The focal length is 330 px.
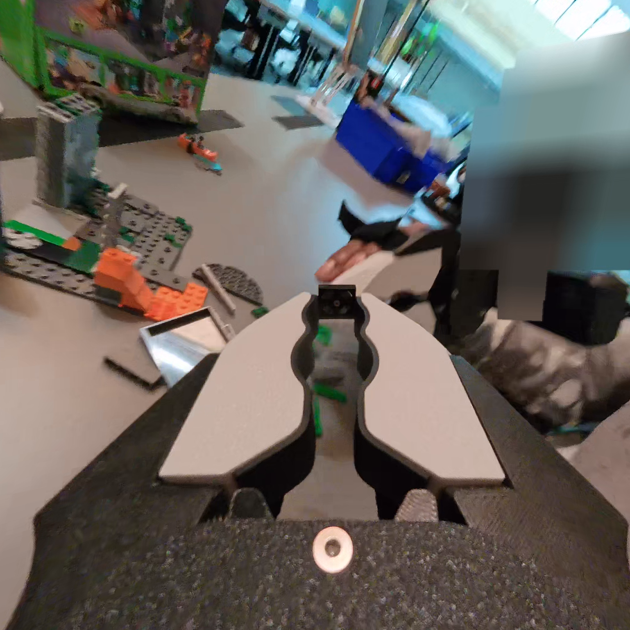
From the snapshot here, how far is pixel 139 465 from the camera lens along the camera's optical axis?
6.6 centimetres

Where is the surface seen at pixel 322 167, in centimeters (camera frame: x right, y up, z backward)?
(2.3, 31.1, -70.6)

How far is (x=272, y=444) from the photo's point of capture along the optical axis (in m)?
0.07

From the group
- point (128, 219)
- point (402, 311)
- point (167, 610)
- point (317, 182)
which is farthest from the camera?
point (317, 182)

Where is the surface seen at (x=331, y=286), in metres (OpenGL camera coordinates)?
(0.008, 0.012, -0.140)

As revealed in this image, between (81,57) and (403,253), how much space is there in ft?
1.30

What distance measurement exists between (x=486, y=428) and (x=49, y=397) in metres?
0.21

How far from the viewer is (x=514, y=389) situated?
13.74 inches

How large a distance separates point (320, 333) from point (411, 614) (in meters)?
0.28

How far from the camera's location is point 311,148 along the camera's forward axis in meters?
0.77

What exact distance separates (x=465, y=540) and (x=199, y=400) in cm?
6.1

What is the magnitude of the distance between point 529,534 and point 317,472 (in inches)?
7.40

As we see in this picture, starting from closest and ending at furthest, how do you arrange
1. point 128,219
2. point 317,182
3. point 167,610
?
point 167,610 → point 128,219 → point 317,182

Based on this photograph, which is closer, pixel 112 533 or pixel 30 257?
pixel 112 533

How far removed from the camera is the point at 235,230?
0.37 metres

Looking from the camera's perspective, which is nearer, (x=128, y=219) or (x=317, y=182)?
(x=128, y=219)

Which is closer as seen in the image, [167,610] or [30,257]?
[167,610]

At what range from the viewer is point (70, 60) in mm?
353

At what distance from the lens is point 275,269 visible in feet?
1.18

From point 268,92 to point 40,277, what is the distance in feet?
3.00

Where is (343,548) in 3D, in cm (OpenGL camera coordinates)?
(0.5, -3.6, -5.0)

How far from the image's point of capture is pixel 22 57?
34.6 cm

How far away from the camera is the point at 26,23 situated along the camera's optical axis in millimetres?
324
